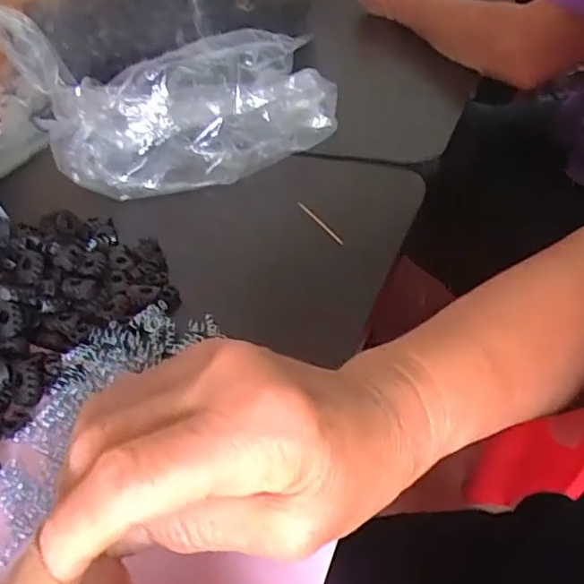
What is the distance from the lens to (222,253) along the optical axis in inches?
20.59

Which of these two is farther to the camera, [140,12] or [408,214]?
[140,12]

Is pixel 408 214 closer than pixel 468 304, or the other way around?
pixel 468 304

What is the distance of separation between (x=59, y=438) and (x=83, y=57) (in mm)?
435

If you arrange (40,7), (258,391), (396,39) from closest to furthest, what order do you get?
(258,391)
(40,7)
(396,39)

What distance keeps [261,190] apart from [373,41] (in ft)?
1.18

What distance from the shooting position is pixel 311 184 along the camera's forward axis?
1.600 ft

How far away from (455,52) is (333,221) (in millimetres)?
239

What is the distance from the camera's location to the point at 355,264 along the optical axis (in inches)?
20.78

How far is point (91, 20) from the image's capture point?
1.930 feet

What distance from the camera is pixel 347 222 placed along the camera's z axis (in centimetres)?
50.1

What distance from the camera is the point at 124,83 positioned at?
517mm

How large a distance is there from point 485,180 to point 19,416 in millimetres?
665

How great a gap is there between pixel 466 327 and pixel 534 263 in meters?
0.07

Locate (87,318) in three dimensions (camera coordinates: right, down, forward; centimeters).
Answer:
(-12.1, 1.6, 35.8)

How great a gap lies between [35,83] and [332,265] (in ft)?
1.13

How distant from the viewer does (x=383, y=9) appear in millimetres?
728

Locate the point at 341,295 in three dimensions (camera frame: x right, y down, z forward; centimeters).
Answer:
(4.5, 0.3, 54.6)

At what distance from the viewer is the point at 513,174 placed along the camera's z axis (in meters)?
0.79

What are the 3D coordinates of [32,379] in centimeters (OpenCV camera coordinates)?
(-13.5, 4.6, 31.6)

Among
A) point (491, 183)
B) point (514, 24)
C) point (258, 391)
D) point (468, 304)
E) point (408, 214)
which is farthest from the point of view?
point (491, 183)

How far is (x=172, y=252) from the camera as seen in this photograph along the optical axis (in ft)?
1.70

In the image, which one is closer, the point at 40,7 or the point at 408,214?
the point at 408,214
